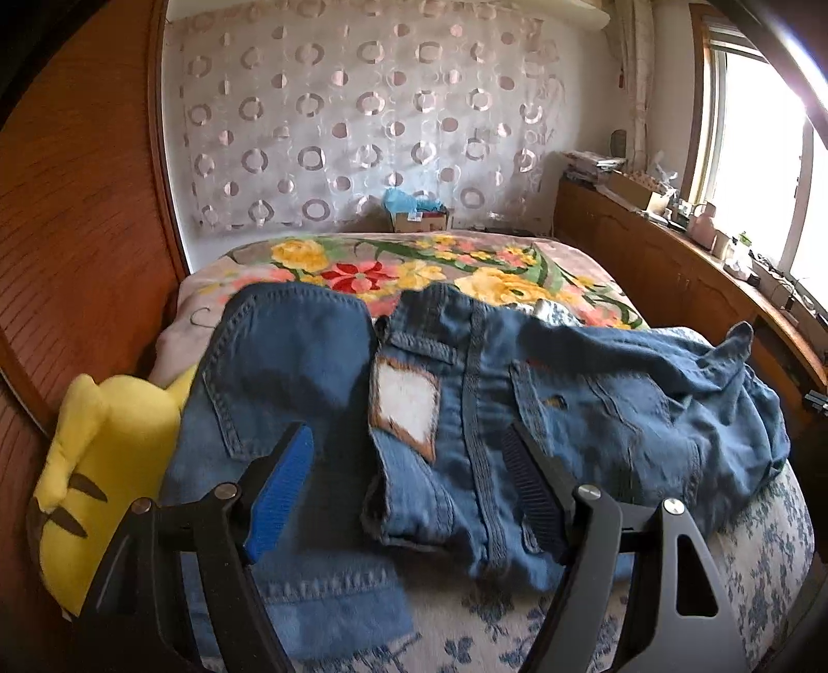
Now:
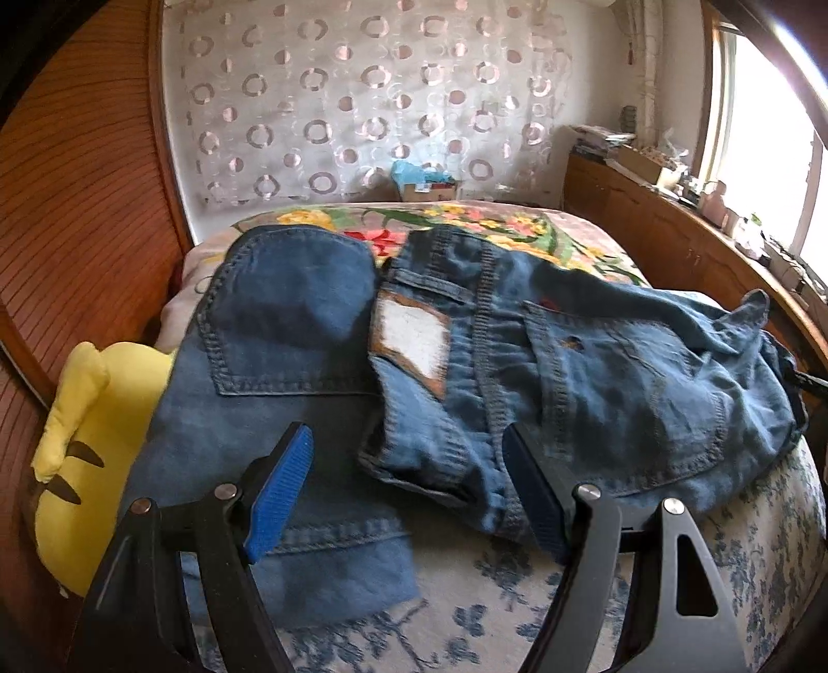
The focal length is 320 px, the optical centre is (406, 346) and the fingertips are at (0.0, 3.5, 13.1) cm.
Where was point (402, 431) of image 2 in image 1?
[398, 498]
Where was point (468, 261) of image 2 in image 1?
[458, 322]
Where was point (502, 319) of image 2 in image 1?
[491, 379]
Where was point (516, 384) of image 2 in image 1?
[501, 445]
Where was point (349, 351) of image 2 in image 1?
[348, 423]
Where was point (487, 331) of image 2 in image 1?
[476, 392]
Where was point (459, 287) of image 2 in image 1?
[450, 348]
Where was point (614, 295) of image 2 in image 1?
[597, 350]
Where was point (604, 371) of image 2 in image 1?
[584, 430]
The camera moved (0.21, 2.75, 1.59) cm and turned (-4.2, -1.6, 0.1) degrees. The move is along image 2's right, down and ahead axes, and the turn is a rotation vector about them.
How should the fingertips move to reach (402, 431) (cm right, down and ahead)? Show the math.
Same point in image 1: (398, 498)
Lens distortion: too large to triangulate
Depth ~ 12.5 cm
Right of the camera = (x - centre x) * depth / focal length = (402 - 406) * 12.5 / 320 = -0.2 cm
Down from the camera = (y - centre y) * depth / focal length = (431 - 346) * 12.5 / 320 = 3.3 cm
Offset = (right, down, depth) - fingertips = (-0.2, 3.3, 12.5) - (0.0, 3.5, 13.1) = (-0.2, -0.2, -0.6) cm
Would closing now pinch that exact spot? yes
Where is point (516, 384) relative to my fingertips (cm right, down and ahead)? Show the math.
Same point in image 1: (501, 445)
Lens distortion: too large to triangulate
Depth ~ 17.6 cm
Right of the camera ~ 6.3 cm
Down from the camera ~ 2.2 cm
Offset = (right, down, depth) - fingertips = (6.3, 2.2, 17.6) - (0.0, 3.5, 13.1) = (6.3, -1.3, 4.5) cm
Would closing now pinch that exact spot? no
